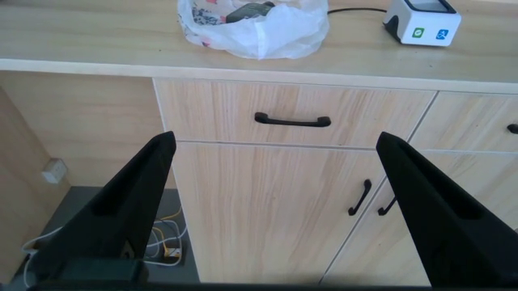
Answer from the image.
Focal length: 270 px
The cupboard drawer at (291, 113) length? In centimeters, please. Approx. 44.3 centimeters
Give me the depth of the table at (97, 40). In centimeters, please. Approx. 44.9 centimeters
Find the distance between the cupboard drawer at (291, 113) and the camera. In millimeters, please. Approx. 460 millimeters
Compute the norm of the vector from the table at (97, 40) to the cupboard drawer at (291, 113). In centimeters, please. Approx. 35.0 centimeters
